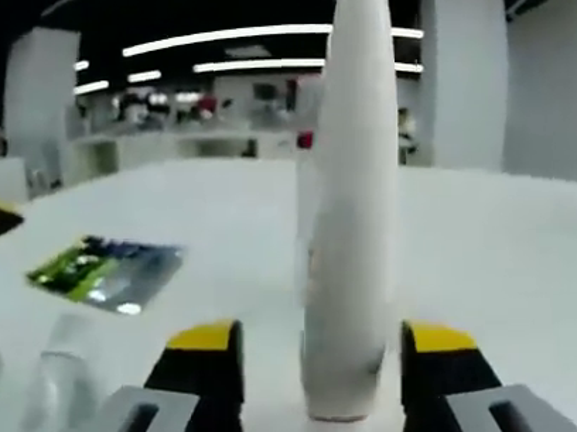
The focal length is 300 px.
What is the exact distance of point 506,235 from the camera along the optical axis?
1.100 feet

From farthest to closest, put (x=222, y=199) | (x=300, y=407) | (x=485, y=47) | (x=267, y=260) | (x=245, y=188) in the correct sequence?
1. (x=485, y=47)
2. (x=245, y=188)
3. (x=222, y=199)
4. (x=267, y=260)
5. (x=300, y=407)

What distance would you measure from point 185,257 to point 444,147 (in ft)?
8.231

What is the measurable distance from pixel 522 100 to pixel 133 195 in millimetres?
3774

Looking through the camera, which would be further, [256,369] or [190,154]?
[190,154]

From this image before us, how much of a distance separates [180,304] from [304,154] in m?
0.151

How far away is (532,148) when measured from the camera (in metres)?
2.354

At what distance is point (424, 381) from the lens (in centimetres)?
6.6

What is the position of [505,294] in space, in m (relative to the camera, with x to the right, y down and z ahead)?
(0.191, 0.076, 0.211)

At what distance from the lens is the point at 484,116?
81.84 inches

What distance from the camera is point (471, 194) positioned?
0.559 metres

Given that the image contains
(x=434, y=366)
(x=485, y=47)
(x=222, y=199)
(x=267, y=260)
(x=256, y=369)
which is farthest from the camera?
(x=485, y=47)

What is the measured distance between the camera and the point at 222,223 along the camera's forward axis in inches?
15.66

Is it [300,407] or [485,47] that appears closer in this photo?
[300,407]

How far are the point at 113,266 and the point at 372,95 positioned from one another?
0.966ft

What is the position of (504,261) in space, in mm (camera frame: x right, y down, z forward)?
(234, 56, 266)

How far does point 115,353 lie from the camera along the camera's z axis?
6.35 inches

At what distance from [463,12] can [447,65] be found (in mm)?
568

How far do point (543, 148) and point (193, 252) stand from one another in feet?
10.767

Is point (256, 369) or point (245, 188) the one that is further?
point (245, 188)

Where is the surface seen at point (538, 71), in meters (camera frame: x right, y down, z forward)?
(2.633, -1.523, 2.087)

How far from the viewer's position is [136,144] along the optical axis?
8.473 ft

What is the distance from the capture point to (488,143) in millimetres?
2138
